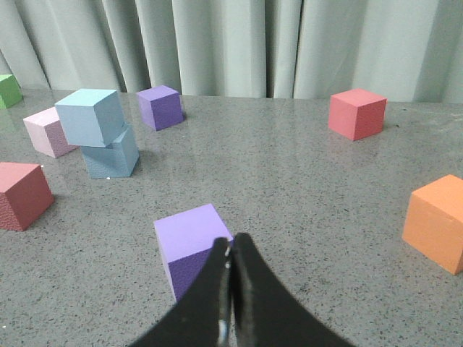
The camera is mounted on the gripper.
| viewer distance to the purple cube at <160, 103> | 0.643 m |
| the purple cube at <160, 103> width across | 0.079 m |
